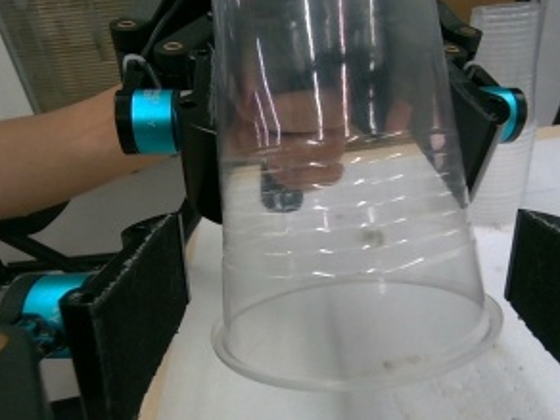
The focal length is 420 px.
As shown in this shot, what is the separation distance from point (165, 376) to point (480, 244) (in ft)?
0.872

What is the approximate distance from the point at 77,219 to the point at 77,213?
0.216 ft

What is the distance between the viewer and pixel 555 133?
537 millimetres

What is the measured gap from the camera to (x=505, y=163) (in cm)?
33.6

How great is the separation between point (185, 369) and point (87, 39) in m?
2.208

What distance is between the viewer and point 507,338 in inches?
9.96

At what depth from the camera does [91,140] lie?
308 millimetres

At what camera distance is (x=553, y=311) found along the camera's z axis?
81mm

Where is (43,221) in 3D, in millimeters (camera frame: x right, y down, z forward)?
(-246, 12, 444)

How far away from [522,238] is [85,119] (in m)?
0.301

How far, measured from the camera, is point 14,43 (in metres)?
2.027

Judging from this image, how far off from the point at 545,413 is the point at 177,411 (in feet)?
0.665

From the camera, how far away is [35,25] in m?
2.009

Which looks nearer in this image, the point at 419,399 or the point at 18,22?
the point at 419,399

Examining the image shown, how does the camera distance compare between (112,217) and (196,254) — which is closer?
(196,254)

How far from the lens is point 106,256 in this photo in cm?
162.2

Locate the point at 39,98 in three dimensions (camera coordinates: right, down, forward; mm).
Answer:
(-1207, -559, 2156)

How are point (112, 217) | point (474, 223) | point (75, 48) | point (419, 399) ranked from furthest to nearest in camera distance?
point (75, 48), point (112, 217), point (474, 223), point (419, 399)

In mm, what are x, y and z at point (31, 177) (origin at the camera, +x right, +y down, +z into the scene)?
(-190, -25, 328)

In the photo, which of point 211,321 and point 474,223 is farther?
point 474,223

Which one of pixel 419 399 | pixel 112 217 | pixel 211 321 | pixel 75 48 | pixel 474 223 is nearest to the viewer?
pixel 419 399

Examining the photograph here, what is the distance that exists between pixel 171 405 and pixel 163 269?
192 millimetres

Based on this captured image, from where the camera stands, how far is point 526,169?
1.140 ft
